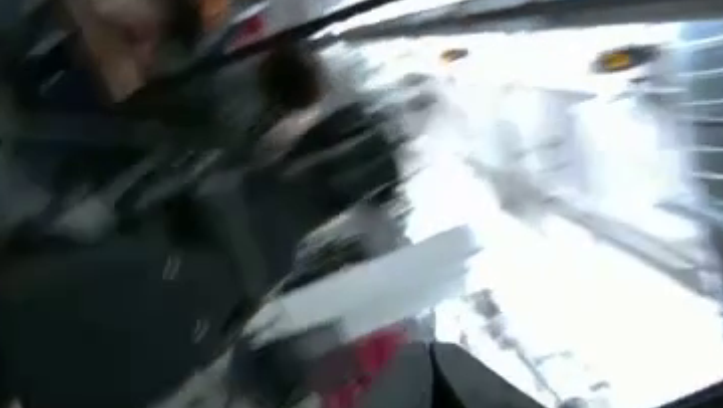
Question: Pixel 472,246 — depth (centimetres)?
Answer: approximately 523.0 cm

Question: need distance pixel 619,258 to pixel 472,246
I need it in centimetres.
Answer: approximately 138.6 cm

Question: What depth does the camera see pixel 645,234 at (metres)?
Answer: approximately 3.801 m

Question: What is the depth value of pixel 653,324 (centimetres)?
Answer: approximately 385.9 cm

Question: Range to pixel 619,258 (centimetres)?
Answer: approximately 405.2 cm

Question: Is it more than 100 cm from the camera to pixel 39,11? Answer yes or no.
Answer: yes

